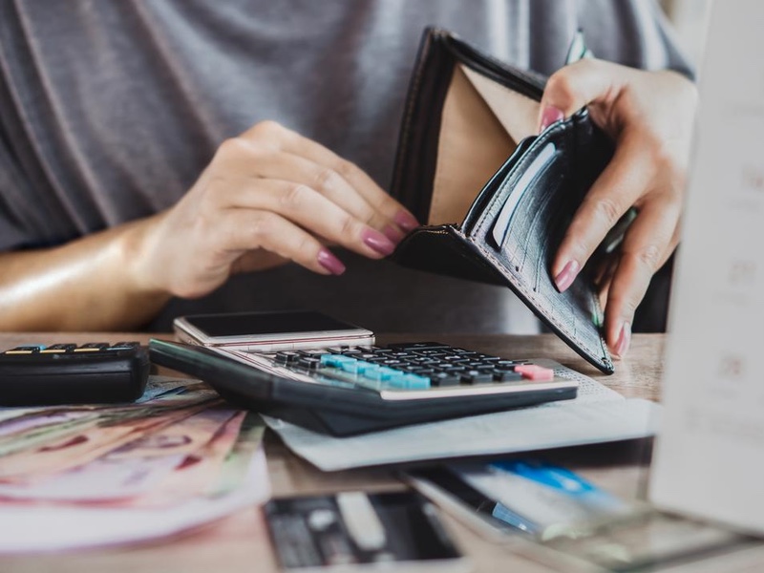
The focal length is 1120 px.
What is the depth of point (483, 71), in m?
0.663
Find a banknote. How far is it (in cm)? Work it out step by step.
Position in the image: (198, 468)
Opposite edges: (143, 506), (244, 414)
Span in pixels = sqrt((244 - 143)^2 + (506 - 414)^2) = 137 px
Physical span ≈ 5.0 cm
Distance from the camera = focal length * physical span / span in pixels = 1120 * 5.0 / 137 = 40.9 cm
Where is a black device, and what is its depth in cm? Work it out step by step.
Position in the image: (371, 381)
Opposite edges: (153, 358), (573, 389)
Span in pixels = sqrt((573 - 153)^2 + (389 - 358)^2) = 421 px
Physical span ≈ 17.3 cm
Distance from the camera = focal length * physical span / span in pixels = 1120 * 17.3 / 421 = 46.0 cm
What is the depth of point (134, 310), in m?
0.850
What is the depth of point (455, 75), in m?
0.689
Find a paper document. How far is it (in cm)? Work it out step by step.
Position in the image: (484, 432)
Opposite edges: (295, 452), (659, 409)
Span in pixels = sqrt((659 - 295)^2 + (452 - 409)^2) = 367 px
Physical span ≈ 14.6 cm
Distance from the camera = focal length * physical span / span in pixels = 1120 * 14.6 / 367 = 44.6 cm
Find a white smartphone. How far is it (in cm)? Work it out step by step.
Position in the image: (268, 331)
Opposite edges: (175, 328), (373, 333)
Span in pixels = sqrt((373 - 175)^2 + (333 - 328)^2) = 198 px
Physical span ≈ 10.7 cm
Distance from the camera = focal length * physical span / span in pixels = 1120 * 10.7 / 198 = 60.5 cm
